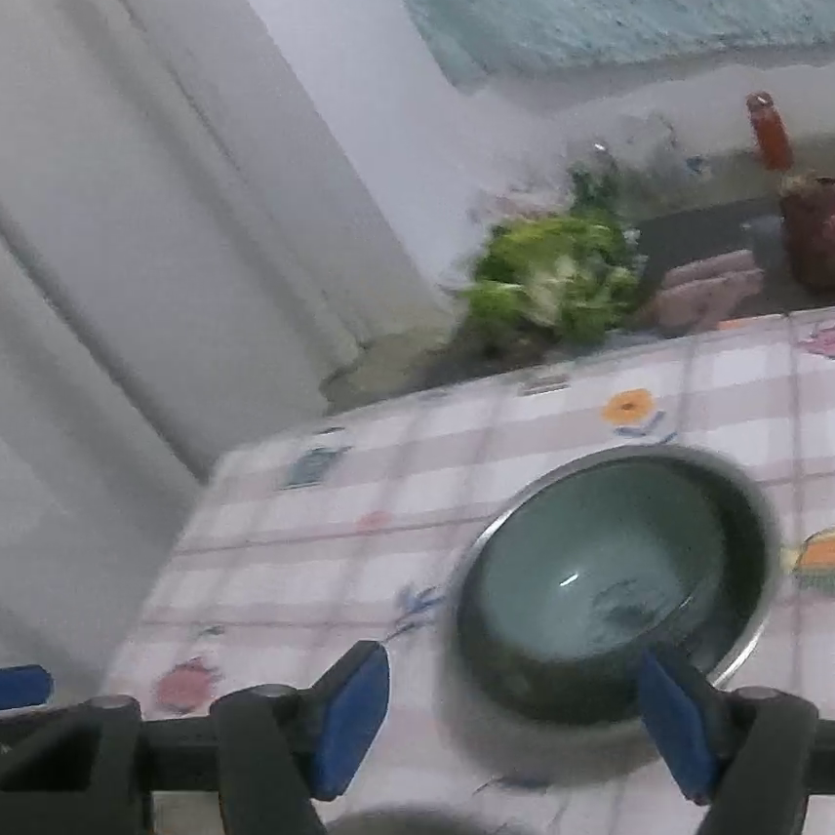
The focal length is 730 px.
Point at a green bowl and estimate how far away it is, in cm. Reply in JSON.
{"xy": [577, 575], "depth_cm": 39.0}
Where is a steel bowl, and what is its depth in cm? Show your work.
Position in the image: (755, 515)
Endpoints: (447, 651), (774, 523)
Span in the image = sqrt((774 - 447)^2 + (651 - 523)^2) = 351 px
Actual span ≈ 16.5 cm
Depth = focal length * actual span / span in the image = 730 * 16.5 / 351 = 34.3 cm
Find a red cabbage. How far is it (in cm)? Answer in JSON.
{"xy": [831, 229], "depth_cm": 51.4}
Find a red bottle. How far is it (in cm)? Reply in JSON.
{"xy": [772, 131], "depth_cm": 165.9}
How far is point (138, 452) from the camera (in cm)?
137.6
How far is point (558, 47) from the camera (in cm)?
176.7
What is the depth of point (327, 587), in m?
0.502
